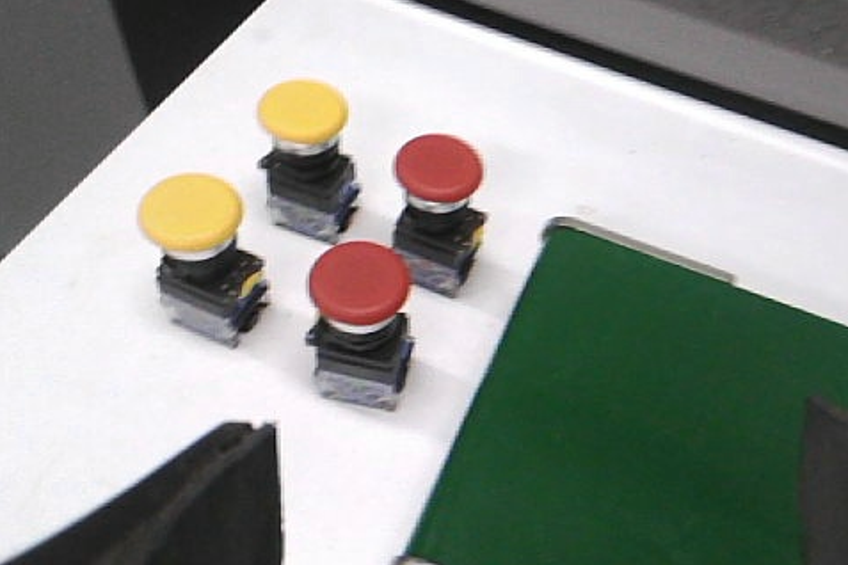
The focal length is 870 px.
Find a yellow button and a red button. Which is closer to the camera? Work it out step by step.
Yellow button: at (301, 111), depth ≈ 38.1 cm
Red button: at (361, 279), depth ≈ 33.0 cm
Depths: 33.0 < 38.1
Closer to the camera: red button
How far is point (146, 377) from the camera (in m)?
0.38
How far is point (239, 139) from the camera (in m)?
0.47
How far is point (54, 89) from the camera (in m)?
0.81
